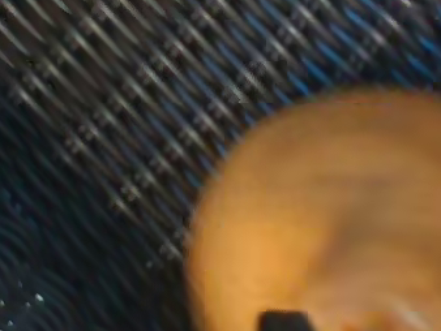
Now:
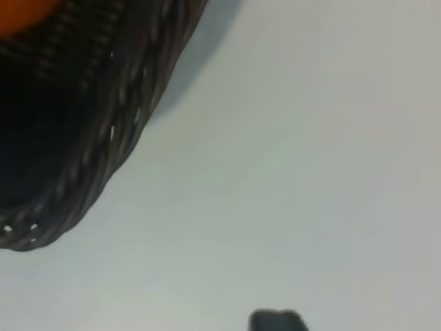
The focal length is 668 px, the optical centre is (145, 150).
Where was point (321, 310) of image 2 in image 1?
out of view
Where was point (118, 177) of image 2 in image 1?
out of view
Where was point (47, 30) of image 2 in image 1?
out of view
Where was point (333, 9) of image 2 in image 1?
out of view
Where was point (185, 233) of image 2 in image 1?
out of view
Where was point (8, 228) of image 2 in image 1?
out of view
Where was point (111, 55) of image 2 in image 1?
out of view
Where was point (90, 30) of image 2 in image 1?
out of view
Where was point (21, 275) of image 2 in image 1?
out of view
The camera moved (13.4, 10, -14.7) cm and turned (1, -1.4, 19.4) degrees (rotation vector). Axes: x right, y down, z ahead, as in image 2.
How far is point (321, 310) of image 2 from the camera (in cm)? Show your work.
Same point in image 1: out of view, so can't triangulate
Depth ≈ 30.1 cm
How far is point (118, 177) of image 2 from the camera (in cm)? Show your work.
Same point in image 1: out of view, so can't triangulate
Depth ≈ 29.0 cm
